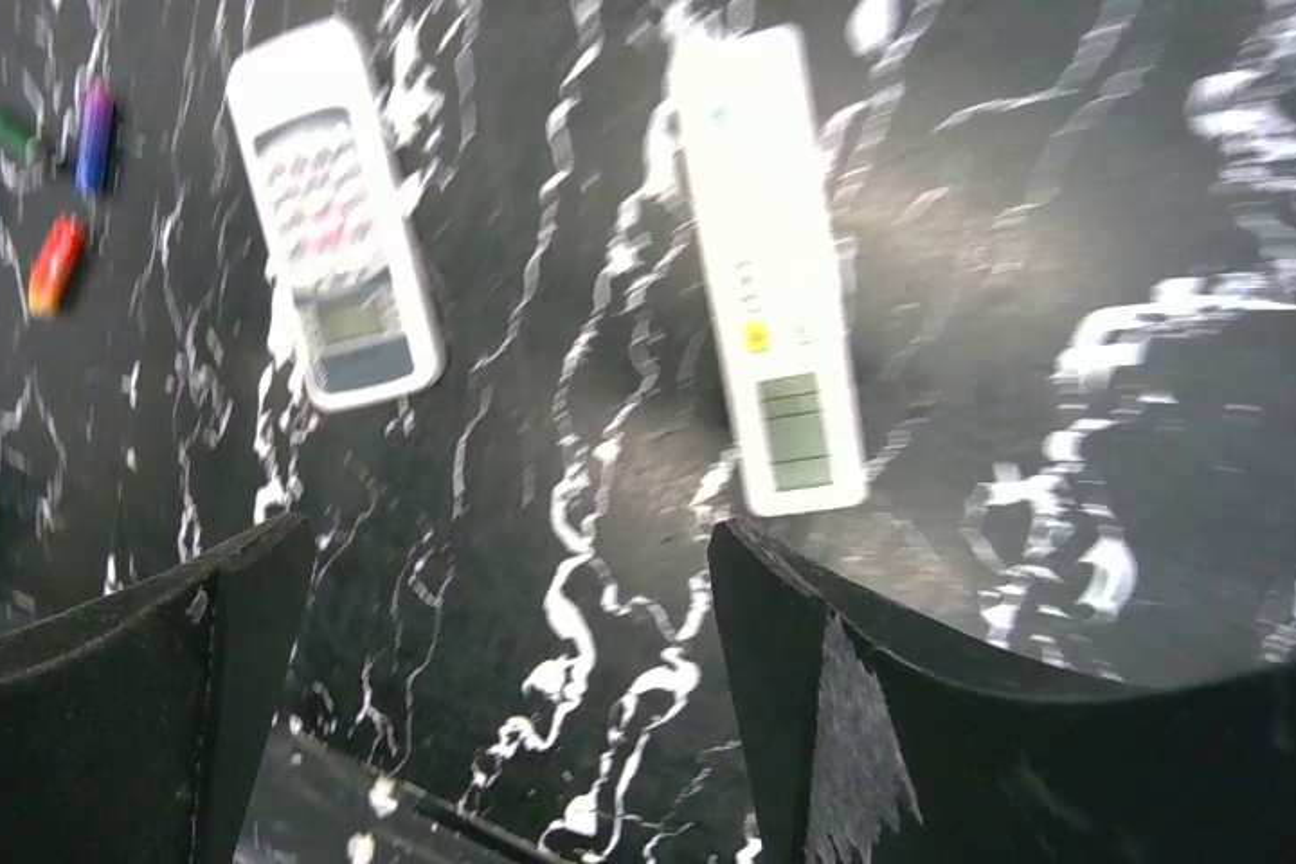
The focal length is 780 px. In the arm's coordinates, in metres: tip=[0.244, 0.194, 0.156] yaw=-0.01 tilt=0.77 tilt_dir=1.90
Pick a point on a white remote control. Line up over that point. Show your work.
White remote control: at (314, 148)
Going straight down, the gripper lands at: (642, 428)
Error right in the picture ~ -0.117 m
Error up in the picture ~ 0.101 m
Picture right, in the arm's axes = (cos(yaw), sin(yaw)) = (cos(-0.01), sin(-0.01)) = (1.000, -0.010)
Picture up, in the arm's axes = (-sin(yaw), cos(yaw)) = (0.010, 1.000)
Move = error right * picture right + error up * picture up = -0.117 * (1.000, -0.010) + 0.101 * (0.010, 1.000) = (-0.116, 0.102) m
New position = tip + move = (0.244, 0.194) + (-0.116, 0.102) = (0.128, 0.296) m
Distance to move = sqrt((-0.116)**2 + 0.102**2) = 0.154 m
Lined up to begin with (within 0.02 m)? 0.154 >= 0.02, so no
